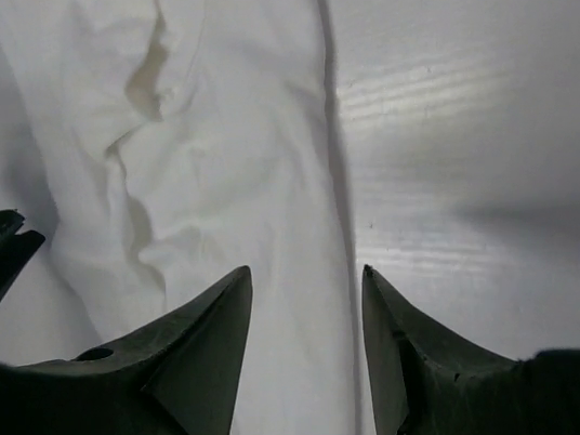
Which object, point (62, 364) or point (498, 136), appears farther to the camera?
point (498, 136)

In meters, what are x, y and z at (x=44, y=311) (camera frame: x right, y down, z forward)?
(-0.245, 0.094, 0.439)

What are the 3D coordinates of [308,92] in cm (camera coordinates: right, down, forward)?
(0.8, -5.4, 18.5)

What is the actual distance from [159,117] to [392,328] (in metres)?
0.203

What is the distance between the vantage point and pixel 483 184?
0.150 meters

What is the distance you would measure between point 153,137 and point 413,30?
0.541 feet

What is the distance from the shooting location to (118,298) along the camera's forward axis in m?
0.341

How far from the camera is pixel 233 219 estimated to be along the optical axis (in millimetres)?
234

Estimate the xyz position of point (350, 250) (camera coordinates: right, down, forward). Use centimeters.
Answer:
(2.7, 1.5, 19.2)

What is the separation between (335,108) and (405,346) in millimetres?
120

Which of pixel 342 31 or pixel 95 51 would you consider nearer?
pixel 342 31

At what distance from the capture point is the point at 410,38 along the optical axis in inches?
6.02

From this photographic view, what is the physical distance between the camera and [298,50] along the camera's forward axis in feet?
0.599

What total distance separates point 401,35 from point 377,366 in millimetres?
117

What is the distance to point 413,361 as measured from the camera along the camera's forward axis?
6.9cm

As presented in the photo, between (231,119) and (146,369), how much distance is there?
16.6 centimetres

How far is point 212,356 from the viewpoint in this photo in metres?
0.099

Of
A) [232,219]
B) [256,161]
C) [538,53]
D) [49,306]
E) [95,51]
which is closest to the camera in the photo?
[538,53]

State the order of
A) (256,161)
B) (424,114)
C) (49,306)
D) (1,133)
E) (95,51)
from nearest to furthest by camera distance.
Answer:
(424,114) < (256,161) < (95,51) < (1,133) < (49,306)

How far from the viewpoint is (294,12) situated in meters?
0.178

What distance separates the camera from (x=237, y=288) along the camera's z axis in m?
0.126

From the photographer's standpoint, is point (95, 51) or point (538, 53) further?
point (95, 51)
